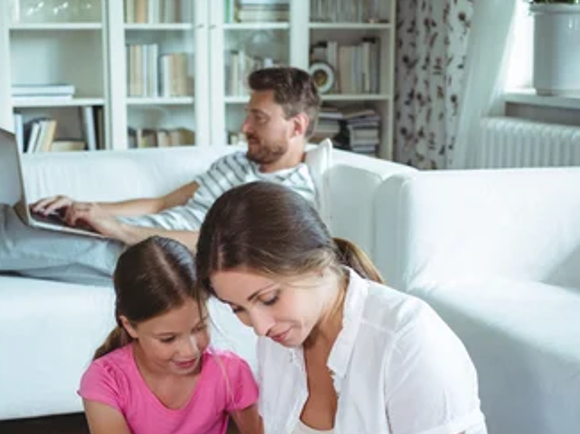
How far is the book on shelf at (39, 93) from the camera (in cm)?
455.5
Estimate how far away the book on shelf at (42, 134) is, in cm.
460.2
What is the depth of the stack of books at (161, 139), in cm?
469.9
